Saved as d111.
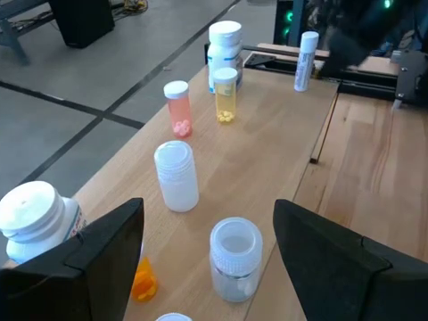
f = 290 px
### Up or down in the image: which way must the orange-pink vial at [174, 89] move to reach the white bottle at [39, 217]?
Down

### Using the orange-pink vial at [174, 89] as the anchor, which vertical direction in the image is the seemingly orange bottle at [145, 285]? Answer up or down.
Down

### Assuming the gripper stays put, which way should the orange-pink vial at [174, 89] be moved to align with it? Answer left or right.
Right

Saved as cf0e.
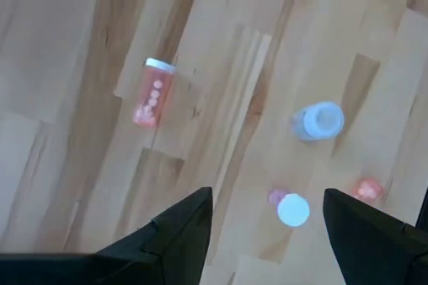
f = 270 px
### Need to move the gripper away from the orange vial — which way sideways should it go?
Right

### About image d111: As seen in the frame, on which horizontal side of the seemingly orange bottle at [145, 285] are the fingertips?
Right

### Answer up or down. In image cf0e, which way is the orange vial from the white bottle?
Up

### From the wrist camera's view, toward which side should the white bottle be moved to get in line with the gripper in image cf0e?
Left

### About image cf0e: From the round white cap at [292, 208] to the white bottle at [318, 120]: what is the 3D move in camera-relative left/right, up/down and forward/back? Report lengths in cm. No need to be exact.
Right: 2 cm; up: 7 cm; back: 0 cm

